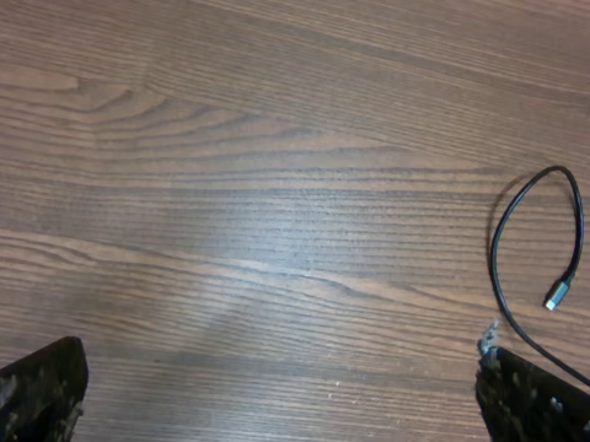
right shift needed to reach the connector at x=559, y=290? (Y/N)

Y

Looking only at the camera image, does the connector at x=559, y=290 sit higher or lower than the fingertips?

higher

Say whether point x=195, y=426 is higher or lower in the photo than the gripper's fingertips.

lower

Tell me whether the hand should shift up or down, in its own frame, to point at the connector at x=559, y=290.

down

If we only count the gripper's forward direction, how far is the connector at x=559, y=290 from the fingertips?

8.9 in

